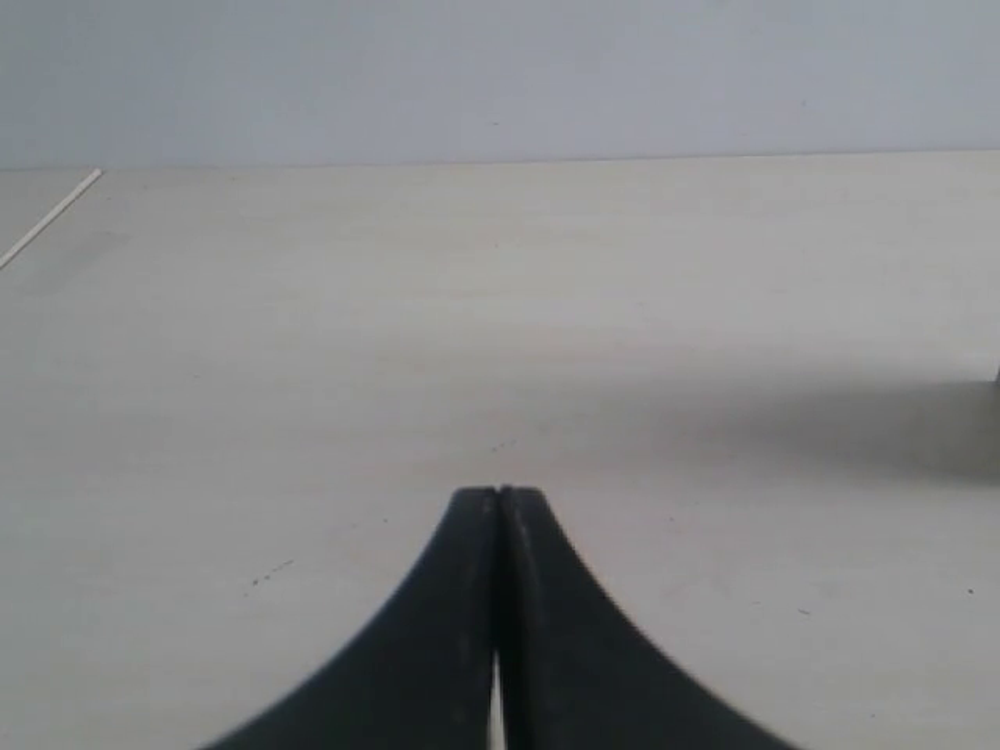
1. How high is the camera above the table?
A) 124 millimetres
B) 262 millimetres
B)
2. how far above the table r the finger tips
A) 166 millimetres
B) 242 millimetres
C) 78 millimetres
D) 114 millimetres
A)
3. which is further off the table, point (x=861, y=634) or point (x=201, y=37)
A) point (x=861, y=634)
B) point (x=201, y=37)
B)
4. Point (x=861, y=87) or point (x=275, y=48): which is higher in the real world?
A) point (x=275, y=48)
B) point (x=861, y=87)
A)
